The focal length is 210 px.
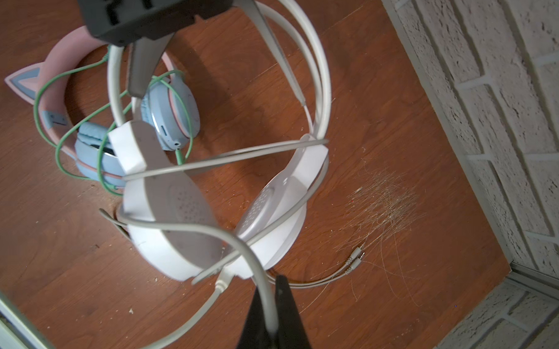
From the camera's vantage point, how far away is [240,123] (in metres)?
0.321

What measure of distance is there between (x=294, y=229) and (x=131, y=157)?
137 millimetres

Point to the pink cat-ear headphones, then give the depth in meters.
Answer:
[167, 111], 0.228 meters

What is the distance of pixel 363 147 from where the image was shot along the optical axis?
1.214 ft

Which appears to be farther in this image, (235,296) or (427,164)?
(427,164)

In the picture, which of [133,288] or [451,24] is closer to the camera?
[133,288]

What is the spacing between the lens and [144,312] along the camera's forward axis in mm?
312

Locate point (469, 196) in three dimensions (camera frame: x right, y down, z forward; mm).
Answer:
(374, 40, 428)

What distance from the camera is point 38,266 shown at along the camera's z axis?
10.92 inches

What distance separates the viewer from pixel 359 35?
13.93 inches

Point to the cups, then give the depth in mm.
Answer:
(167, 213), 153 mm

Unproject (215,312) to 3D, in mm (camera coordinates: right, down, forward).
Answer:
(-103, 207, 335)

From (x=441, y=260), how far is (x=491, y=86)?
300 millimetres

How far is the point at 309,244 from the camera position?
1.184ft

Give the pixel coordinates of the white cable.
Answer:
[244,245]

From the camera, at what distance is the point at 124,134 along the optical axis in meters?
0.153

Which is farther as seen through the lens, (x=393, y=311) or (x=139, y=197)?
(x=393, y=311)

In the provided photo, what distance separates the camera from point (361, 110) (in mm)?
364

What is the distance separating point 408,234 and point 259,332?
16.74 inches

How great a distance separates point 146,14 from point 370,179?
0.370 meters
